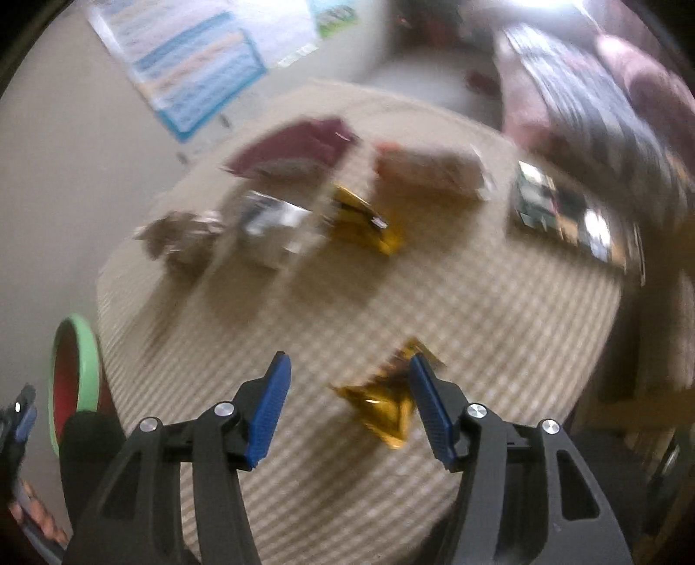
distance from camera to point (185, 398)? It's 19.2 cm away.
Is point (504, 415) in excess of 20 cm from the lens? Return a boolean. False
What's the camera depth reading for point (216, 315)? Looks like 21.7 cm.
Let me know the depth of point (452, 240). The camera is 19.9 cm from point (452, 240).
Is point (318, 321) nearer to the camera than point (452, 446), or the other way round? Pretty sure it's point (452, 446).
